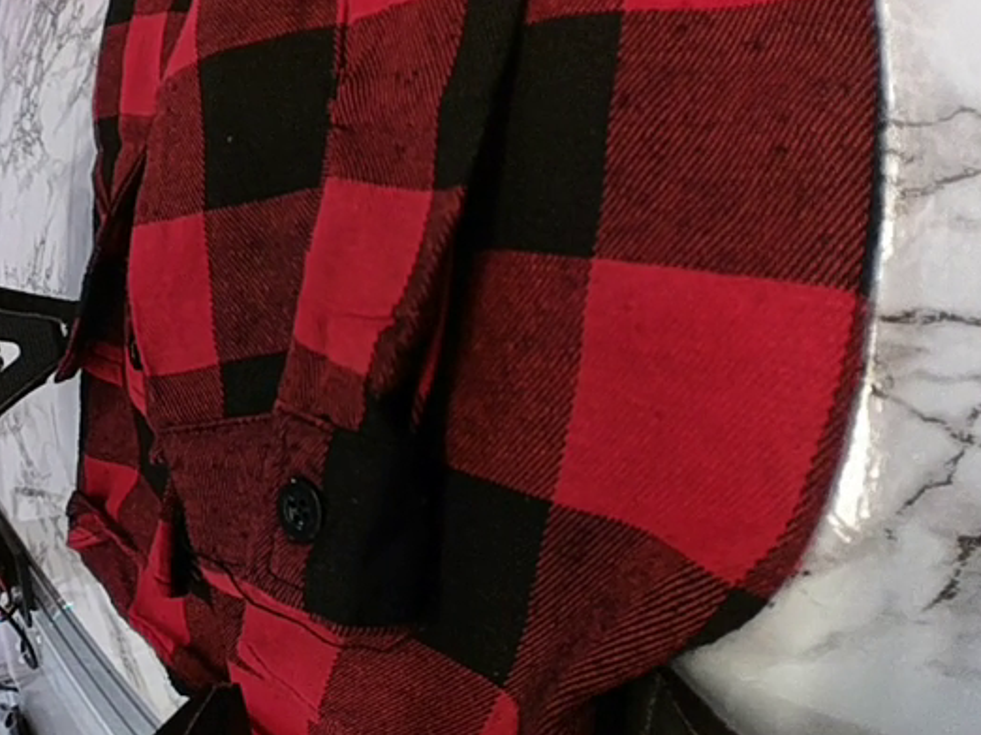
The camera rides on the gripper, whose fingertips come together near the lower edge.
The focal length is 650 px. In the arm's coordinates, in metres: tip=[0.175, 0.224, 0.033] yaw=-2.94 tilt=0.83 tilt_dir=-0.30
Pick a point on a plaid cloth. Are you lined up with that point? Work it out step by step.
Plaid cloth: at (485, 234)
Where the gripper would land, going straight down: (504, 675)
Error right in the picture ≈ -0.005 m
Error up in the picture ≈ 0.077 m
Picture right, in the arm's axes = (cos(yaw), sin(yaw)) = (cos(-2.94), sin(-2.94)) = (-0.980, -0.200)
Picture up, in the arm's axes = (-sin(yaw), cos(yaw)) = (0.200, -0.980)
Move = error right × picture right + error up × picture up = -0.005 × (-0.980, -0.200) + 0.077 × (0.200, -0.980) = (0.020, -0.074) m
Goal = tip + move = (0.175, 0.224) + (0.020, -0.074) = (0.195, 0.150) m
Distance to move = √(0.020² + (-0.074)²) = 0.077 m
Lined up (within 0.02 m)? 0.077 ≥ 0.02, so no
